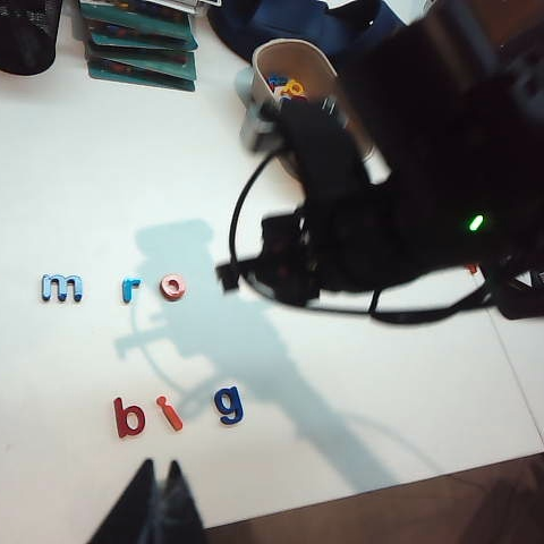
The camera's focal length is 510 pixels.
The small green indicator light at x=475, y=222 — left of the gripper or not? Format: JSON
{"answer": false}

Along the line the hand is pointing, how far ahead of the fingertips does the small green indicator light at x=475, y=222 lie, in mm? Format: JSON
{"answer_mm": 136}

